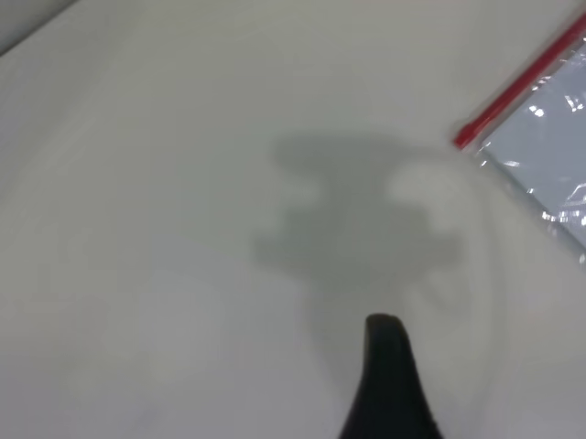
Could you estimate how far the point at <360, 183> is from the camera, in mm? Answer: Maybe 450 mm.
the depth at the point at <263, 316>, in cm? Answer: It's about 47.1 cm away.
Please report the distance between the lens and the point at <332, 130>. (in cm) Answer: Maybe 44.7 cm.
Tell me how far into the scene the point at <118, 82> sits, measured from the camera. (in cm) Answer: Maybe 46.3 cm.
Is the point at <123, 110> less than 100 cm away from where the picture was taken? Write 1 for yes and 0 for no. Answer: 1
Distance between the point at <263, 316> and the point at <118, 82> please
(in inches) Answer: I'd say 9.0 in.
